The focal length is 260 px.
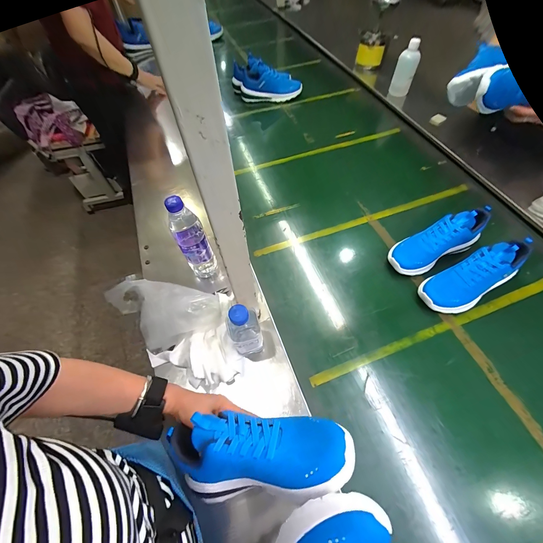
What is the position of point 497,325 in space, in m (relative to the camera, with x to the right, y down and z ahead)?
(0.501, 0.120, 0.583)

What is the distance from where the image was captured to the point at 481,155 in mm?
924

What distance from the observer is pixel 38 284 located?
1.48 meters

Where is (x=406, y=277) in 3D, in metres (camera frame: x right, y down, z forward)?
(0.339, 0.014, 0.657)

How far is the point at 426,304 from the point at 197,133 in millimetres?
589

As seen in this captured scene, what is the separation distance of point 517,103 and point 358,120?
21.40 inches

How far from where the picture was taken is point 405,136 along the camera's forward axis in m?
1.15

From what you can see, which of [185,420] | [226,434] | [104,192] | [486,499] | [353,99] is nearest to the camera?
[226,434]

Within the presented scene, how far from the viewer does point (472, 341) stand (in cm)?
56.6

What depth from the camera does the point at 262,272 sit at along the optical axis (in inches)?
26.60

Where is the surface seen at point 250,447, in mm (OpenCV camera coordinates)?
(-26, 217, 323)

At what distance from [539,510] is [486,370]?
0.706 feet

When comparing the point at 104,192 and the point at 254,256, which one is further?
the point at 104,192

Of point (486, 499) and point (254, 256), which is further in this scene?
point (254, 256)

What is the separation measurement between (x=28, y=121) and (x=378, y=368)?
1828mm

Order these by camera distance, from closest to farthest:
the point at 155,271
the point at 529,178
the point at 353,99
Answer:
the point at 155,271 → the point at 529,178 → the point at 353,99

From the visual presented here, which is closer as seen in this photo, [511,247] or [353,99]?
[511,247]

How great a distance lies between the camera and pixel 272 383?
1.694ft

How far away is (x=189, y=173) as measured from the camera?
0.98 metres

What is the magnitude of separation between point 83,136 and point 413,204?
1507 mm

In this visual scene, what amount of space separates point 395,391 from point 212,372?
0.36 metres

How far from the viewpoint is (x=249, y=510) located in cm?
48.3

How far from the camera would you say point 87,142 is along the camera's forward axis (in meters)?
1.34
